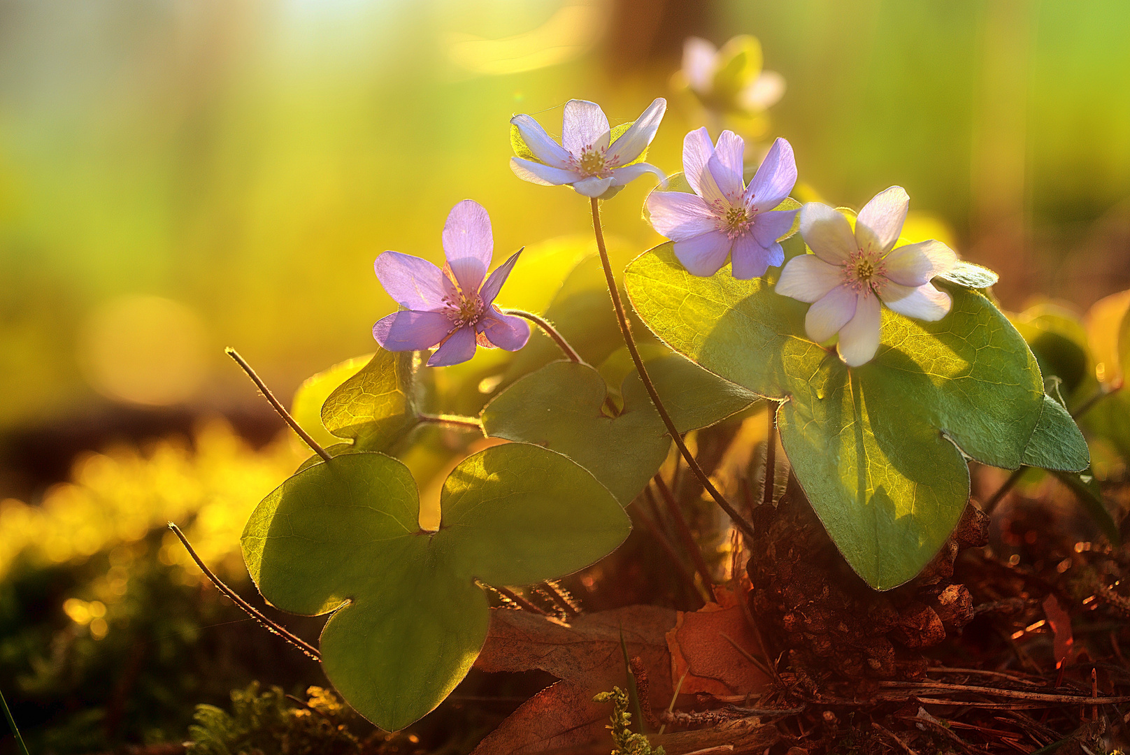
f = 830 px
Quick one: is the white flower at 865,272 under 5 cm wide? Yep.
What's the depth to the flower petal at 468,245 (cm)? Approximately 13 cm.
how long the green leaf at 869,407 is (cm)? Approximately 8 cm.
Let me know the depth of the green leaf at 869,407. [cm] Approximately 13 cm.
